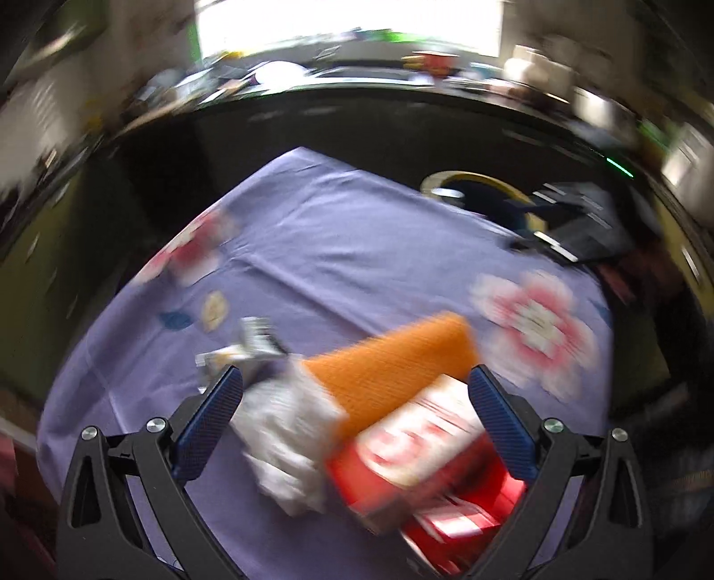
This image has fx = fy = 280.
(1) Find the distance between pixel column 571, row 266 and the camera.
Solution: Looks like 18cm.
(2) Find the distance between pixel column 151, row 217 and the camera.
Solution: Looks like 125cm.
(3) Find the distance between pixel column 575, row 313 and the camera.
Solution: Looks like 26cm.
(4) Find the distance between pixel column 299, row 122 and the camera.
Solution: Looks like 75cm.
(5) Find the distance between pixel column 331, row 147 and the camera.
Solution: Looks like 81cm.
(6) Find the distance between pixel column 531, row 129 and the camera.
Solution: Looks like 58cm.
